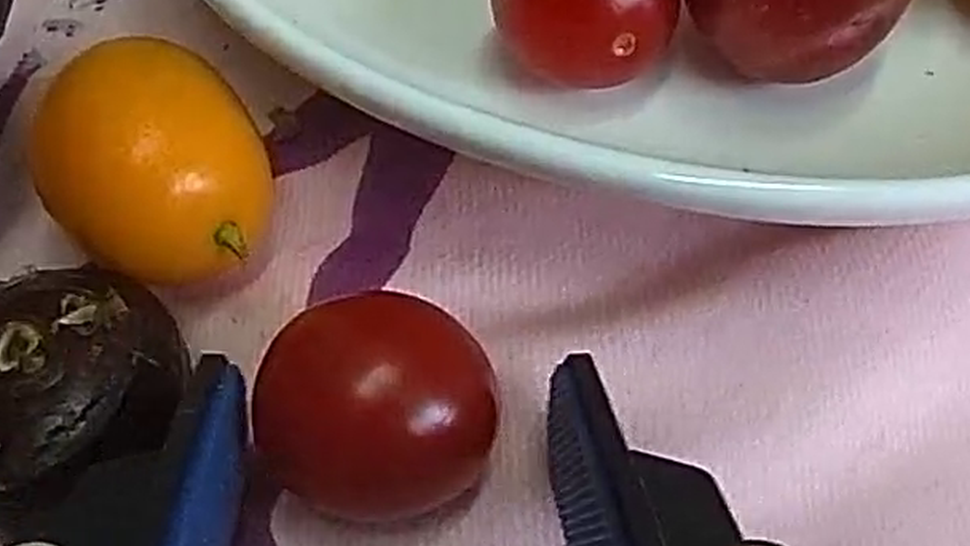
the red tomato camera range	4.4 in.
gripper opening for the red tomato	1.2 in.
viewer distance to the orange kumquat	5.3 in.
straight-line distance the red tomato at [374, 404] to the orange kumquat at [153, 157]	1.9 in.
